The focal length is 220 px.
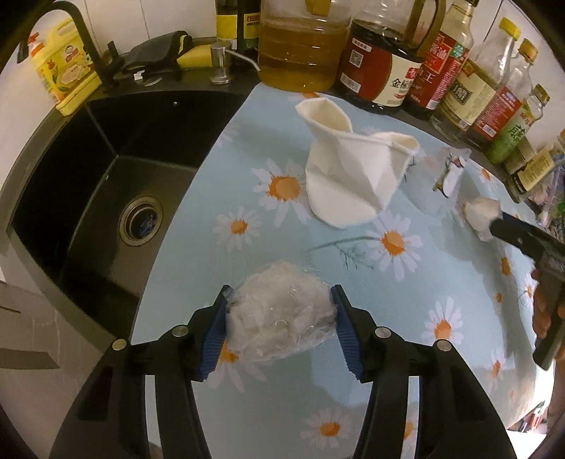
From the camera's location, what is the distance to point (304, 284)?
0.098m

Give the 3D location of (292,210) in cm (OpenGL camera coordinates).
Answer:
(0.7, 2.1, -17.7)

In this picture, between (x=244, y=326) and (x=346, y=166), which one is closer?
(x=244, y=326)

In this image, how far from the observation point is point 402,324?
14.8 cm

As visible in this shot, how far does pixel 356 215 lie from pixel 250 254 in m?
0.085

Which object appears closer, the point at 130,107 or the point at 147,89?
the point at 147,89

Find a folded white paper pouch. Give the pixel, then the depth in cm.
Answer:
(348, 166), 12.0 cm

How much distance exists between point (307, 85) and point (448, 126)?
217 millimetres

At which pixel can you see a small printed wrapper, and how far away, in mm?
(452, 170), 141 mm

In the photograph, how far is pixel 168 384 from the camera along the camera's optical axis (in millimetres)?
47

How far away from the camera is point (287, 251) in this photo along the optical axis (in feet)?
0.539

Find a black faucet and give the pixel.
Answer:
(89, 42)

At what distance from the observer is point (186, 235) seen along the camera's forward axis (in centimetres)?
16.2

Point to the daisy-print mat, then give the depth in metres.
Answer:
[329, 376], 0.132 metres

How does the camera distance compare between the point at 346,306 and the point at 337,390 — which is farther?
the point at 337,390

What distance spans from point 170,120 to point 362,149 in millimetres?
335

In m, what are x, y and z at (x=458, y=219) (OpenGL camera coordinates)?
(0.200, 0.020, -0.190)

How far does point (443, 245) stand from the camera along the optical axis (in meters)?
0.176

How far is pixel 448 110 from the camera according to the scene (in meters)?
0.207

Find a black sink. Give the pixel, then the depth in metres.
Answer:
(106,198), 0.378 metres

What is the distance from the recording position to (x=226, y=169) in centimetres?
18.6

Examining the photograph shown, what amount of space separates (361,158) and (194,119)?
290 mm
